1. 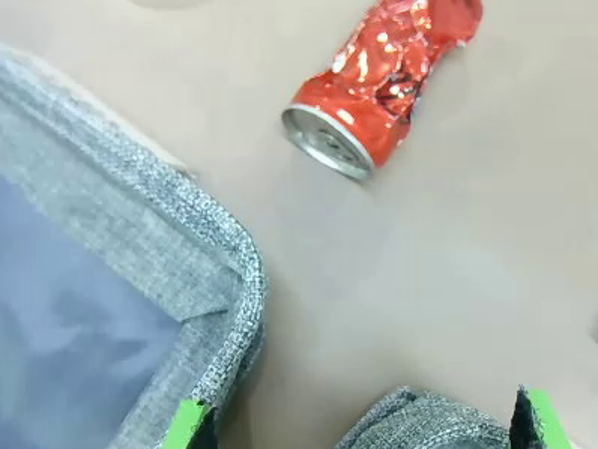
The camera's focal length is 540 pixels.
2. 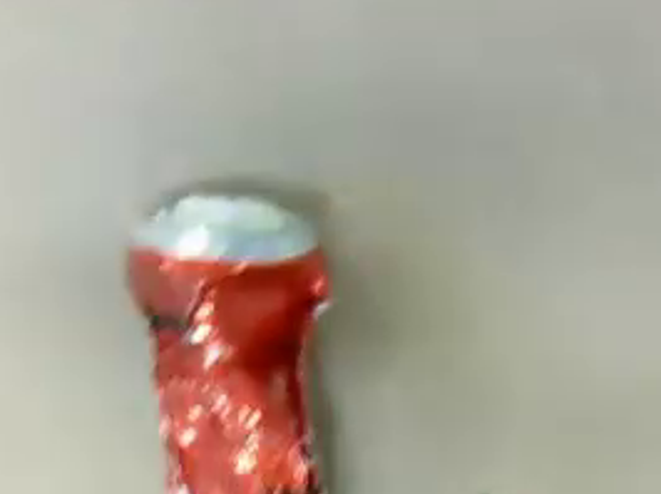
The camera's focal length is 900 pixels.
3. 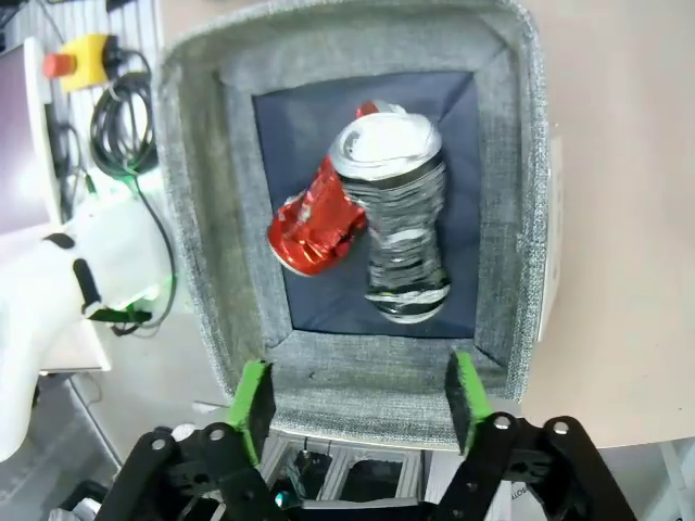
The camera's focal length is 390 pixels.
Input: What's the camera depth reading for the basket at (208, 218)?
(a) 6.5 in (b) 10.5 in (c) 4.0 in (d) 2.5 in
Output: b
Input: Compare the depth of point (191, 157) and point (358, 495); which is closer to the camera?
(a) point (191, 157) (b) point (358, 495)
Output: a
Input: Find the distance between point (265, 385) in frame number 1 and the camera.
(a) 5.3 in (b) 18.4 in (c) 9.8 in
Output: c
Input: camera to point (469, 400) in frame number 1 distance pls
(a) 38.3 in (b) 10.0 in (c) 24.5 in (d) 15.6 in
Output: b
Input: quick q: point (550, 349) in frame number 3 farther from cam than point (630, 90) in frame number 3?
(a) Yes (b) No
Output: a
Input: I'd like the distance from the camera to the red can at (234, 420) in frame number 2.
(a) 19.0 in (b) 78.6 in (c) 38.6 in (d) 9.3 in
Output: d
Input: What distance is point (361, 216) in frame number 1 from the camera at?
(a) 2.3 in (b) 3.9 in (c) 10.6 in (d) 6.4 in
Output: c
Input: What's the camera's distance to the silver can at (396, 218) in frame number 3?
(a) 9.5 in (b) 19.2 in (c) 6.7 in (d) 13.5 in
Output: a
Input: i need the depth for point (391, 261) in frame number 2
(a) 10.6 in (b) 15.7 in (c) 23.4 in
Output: a
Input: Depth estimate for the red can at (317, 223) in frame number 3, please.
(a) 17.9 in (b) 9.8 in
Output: b
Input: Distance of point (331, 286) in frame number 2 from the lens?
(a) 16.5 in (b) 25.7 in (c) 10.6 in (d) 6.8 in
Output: c
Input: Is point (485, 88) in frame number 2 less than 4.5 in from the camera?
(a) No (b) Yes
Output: a
